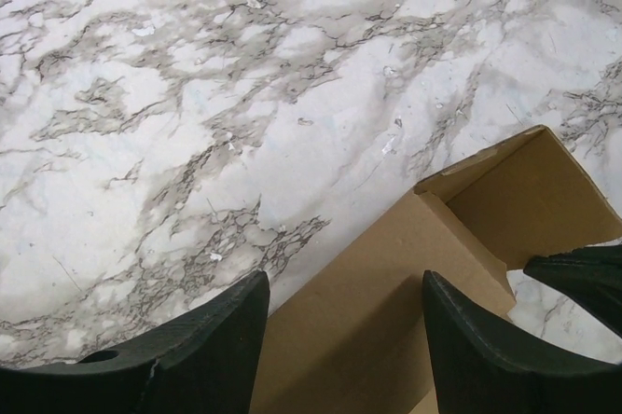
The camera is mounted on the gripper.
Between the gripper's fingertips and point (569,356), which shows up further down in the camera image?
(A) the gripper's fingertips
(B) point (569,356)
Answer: B
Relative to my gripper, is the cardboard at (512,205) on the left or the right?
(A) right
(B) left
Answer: A
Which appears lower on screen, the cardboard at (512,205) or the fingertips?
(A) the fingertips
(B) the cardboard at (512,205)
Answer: A
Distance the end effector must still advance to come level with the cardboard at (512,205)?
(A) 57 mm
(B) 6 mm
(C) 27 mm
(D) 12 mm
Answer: A
